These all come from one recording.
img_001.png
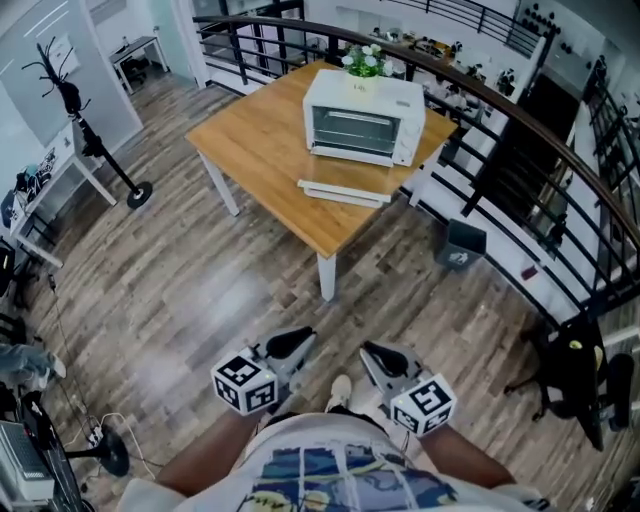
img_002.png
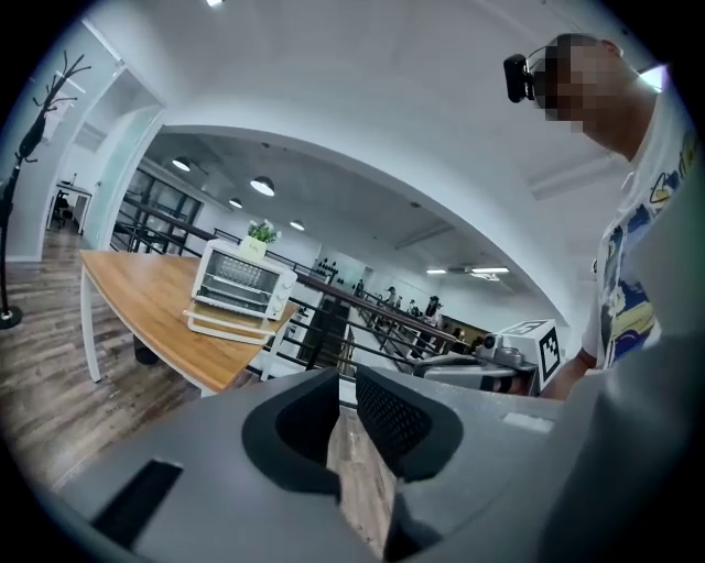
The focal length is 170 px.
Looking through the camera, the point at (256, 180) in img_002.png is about 2.79 m away.
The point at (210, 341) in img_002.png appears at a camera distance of 0.43 m.
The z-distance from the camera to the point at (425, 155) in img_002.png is 1.44 m.
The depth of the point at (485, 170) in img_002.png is 1.46 m.
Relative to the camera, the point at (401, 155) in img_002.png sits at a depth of 1.43 m.
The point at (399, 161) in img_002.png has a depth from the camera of 1.43 m.
